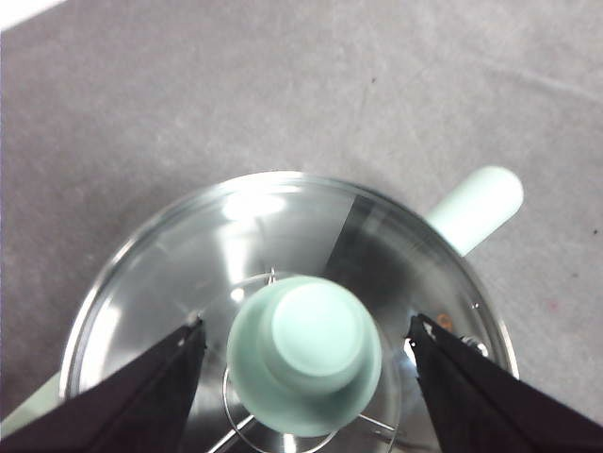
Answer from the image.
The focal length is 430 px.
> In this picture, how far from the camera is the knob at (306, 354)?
4.6 inches
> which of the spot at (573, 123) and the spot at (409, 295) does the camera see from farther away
the spot at (573, 123)
